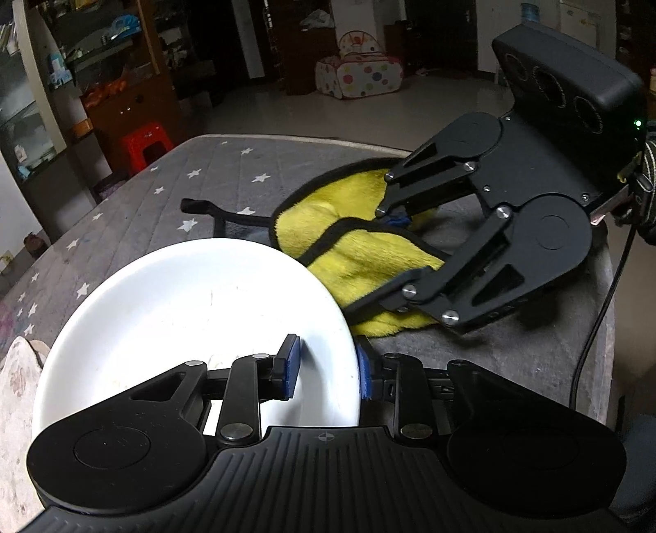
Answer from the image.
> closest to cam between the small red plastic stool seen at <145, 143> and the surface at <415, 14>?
small red plastic stool seen at <145, 143>
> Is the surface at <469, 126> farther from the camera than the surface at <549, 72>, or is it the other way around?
surface at <469, 126>
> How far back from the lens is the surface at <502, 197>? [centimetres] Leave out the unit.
13.0
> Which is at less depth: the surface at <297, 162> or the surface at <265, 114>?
surface at <297, 162>
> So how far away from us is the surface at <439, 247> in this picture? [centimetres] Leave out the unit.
22.9
